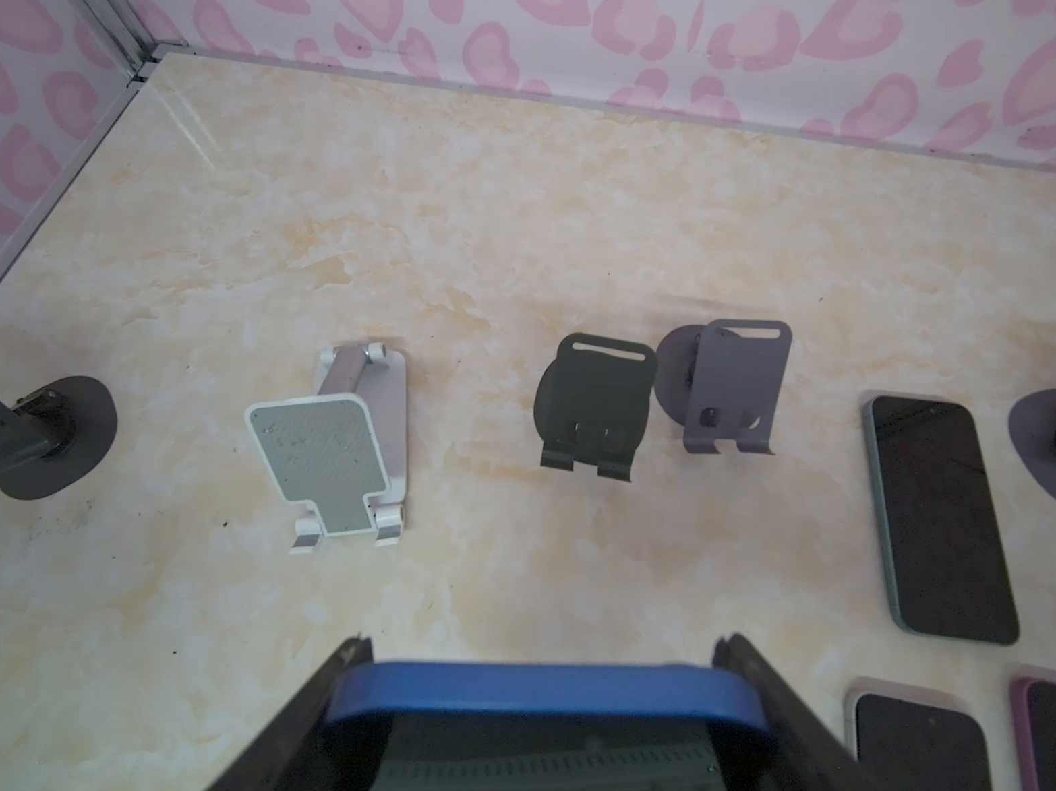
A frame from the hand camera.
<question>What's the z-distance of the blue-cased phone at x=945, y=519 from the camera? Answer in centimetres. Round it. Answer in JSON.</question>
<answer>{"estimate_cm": 29}</answer>
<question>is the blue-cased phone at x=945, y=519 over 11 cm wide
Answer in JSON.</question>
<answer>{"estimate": false}</answer>
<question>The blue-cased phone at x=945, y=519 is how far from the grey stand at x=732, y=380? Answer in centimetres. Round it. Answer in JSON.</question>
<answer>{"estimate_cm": 16}</answer>
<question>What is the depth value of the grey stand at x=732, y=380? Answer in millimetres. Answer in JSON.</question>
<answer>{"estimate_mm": 291}</answer>
